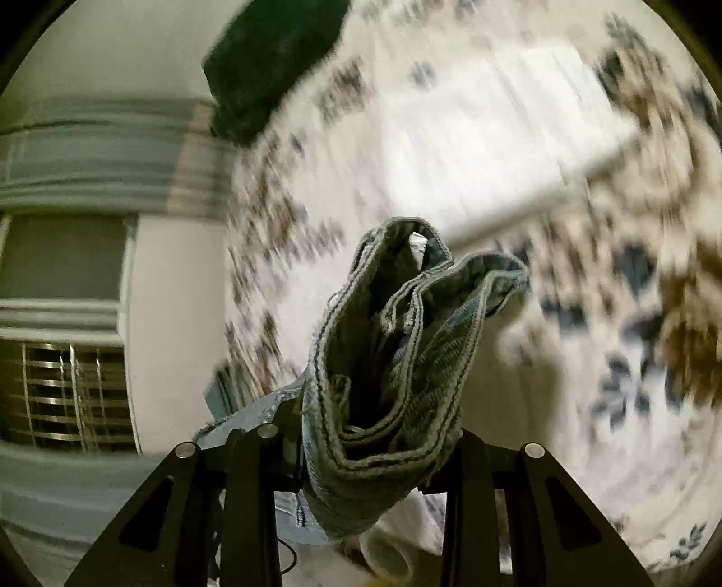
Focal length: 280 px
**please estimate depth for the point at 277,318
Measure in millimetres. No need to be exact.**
686 mm

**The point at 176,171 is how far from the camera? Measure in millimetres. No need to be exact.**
1149 mm

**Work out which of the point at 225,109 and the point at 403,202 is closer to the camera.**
the point at 403,202

